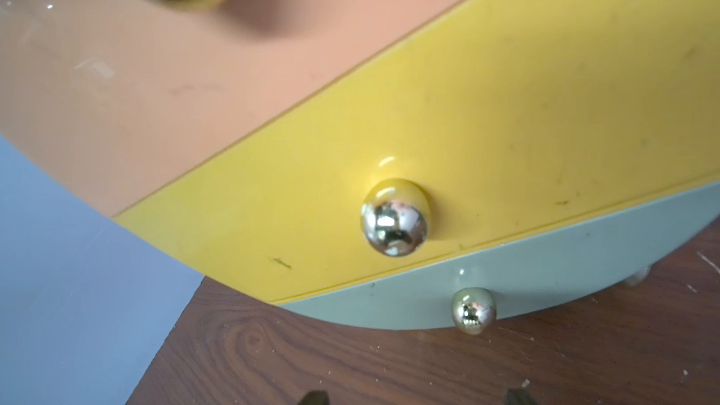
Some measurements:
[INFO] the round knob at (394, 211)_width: 1.6 cm
